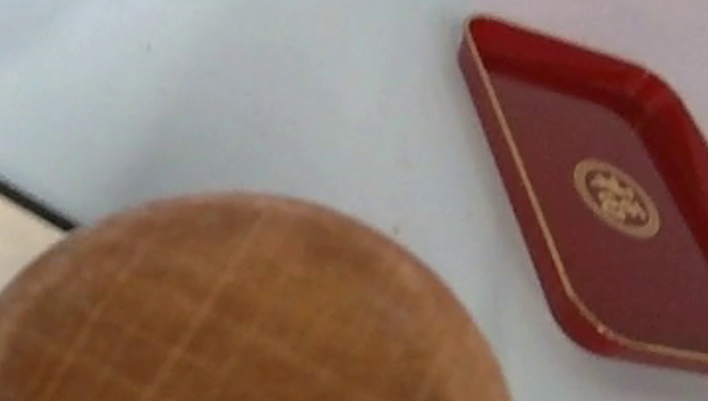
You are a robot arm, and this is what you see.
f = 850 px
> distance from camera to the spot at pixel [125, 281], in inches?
2.7 in
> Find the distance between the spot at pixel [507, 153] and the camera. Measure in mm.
451 mm
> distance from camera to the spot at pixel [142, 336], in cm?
6.6 cm
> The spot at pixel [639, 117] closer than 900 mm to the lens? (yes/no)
yes
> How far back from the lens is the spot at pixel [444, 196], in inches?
16.8 in
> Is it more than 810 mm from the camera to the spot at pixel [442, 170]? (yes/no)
no
